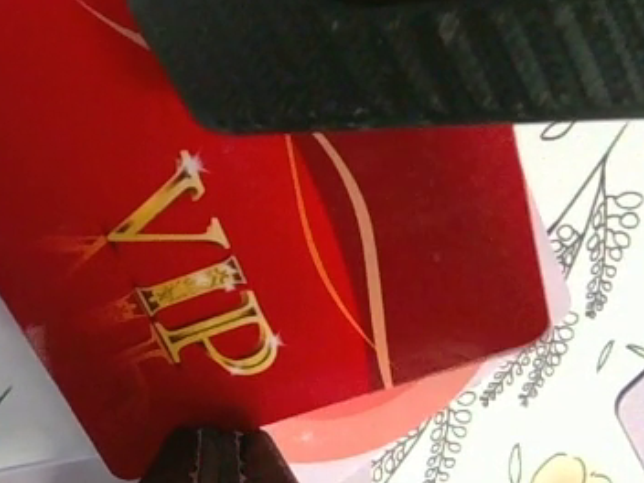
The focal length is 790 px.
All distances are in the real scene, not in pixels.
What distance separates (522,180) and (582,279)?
0.108 ft

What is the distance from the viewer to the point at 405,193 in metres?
0.092

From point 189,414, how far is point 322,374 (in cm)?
1.7

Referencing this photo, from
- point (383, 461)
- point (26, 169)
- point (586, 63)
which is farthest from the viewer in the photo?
point (383, 461)

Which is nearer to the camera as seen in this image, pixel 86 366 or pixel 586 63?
pixel 586 63

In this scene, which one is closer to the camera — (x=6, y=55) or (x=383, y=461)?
(x=6, y=55)

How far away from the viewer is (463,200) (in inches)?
3.68

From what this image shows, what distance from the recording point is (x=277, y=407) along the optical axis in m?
0.098

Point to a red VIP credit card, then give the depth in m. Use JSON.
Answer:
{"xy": [160, 114], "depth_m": 0.082}

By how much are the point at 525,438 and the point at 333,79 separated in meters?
0.079

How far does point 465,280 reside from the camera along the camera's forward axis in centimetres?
9.7

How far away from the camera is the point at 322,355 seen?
9.7 cm

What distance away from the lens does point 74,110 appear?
79 mm

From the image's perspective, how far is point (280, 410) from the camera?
0.098m

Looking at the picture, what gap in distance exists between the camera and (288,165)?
0.087 meters

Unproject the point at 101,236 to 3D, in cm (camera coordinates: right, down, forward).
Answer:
(-2.4, 0.0, 8.5)

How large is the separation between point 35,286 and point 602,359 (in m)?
0.085

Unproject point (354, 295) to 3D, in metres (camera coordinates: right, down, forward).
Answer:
(0.003, 0.006, 0.095)
